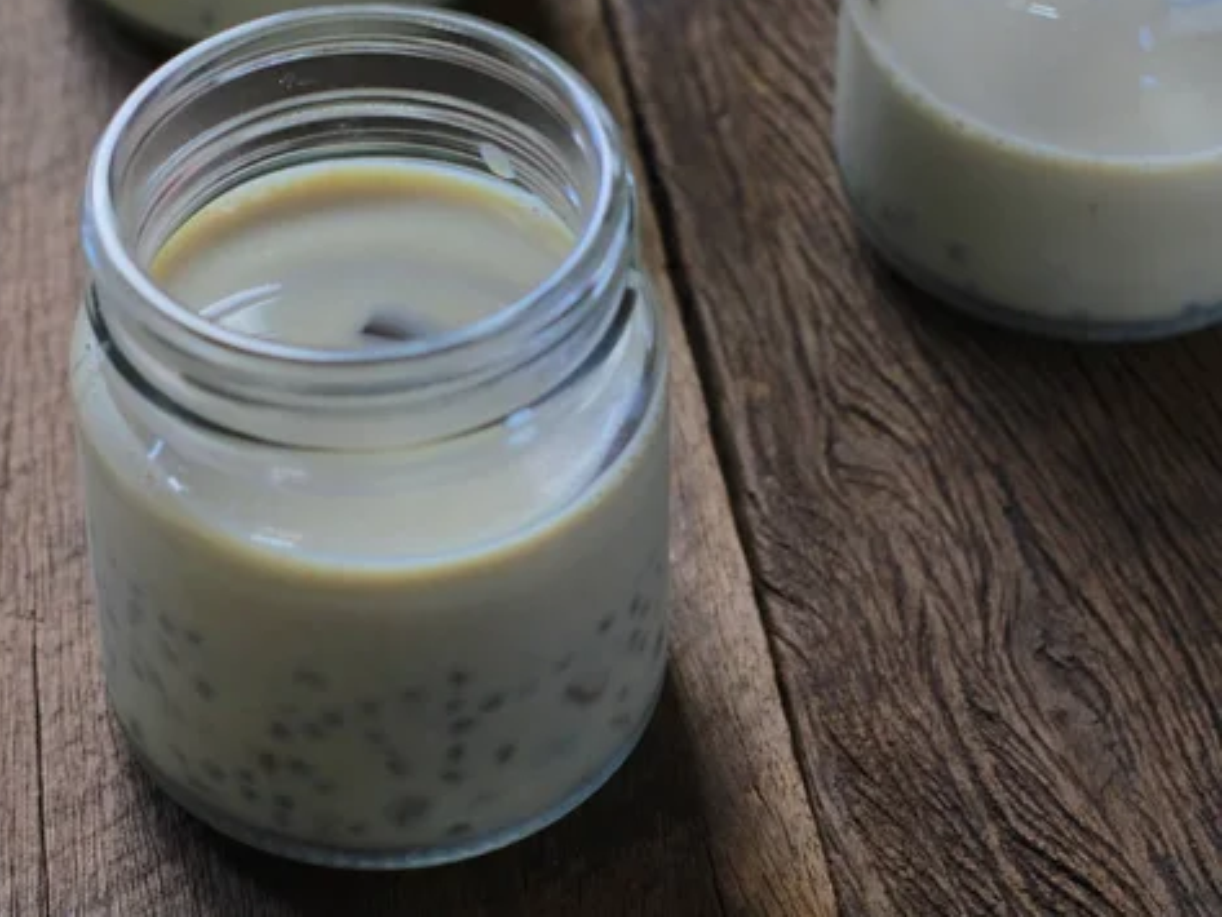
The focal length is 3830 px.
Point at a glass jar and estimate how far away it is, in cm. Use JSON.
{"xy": [373, 481], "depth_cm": 44.3}
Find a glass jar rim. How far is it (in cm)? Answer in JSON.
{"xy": [331, 42], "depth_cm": 48.1}
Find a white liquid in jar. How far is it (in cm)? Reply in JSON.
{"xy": [383, 559], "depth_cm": 44.0}
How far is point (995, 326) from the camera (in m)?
0.56
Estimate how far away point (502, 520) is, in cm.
44.5
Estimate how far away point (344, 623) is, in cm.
44.4
